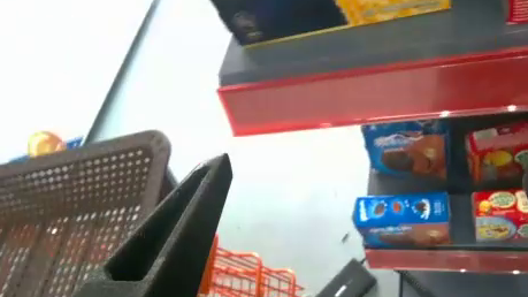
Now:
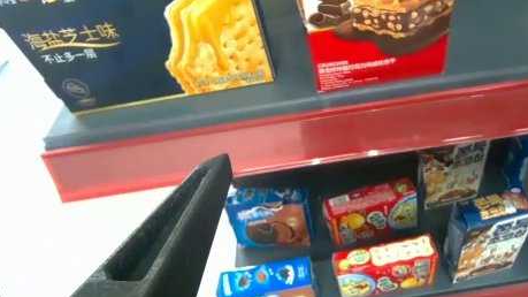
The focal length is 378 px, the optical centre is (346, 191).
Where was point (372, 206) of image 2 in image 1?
[523, 144]
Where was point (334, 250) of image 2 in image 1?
[473, 187]
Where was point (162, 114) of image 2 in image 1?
[326, 50]
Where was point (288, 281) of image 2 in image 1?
[423, 215]
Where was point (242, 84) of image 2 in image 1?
[412, 13]
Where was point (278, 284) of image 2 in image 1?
[414, 217]
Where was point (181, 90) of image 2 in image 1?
[345, 21]
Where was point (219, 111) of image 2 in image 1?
[386, 47]
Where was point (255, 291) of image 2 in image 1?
[390, 221]
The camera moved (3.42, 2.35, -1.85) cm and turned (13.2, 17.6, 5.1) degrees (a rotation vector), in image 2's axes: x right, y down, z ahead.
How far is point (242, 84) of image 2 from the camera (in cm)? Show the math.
Match in image 1: (412, 13)
Lens distortion: small
With the camera's turn undone = (412, 13) rotated by (-13.2, -17.6, -5.1) degrees = (283, 111)
Shift in x = 283 - 242 = 41 px
Pixels from centre = 283 - 346 = -63 px
Depth = (focal length × move right - pixels from centre × move ahead) / shift = (378 × 3.42 - (-63) × (-1.85)) / 41 = (1292.76 - 116.55) / 41 = 1176.21 / 41 = 28.7 cm
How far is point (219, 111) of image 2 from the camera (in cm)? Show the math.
Match in image 1: (386, 47)
Lens distortion: small
With the camera's turn undone = (386, 47) rotated by (-13.2, -17.6, -5.1) degrees = (261, 141)
Shift in x = 261 - 219 = 42 px
Pixels from centre = 261 - 346 = -85 px
Depth = (focal length × move right - pixels from centre × move ahead) / shift = (378 × 3.42 - (-85) × (-1.85)) / 42 = (1292.76 - 157.25) / 42 = 1135.51 / 42 = 27.0 cm
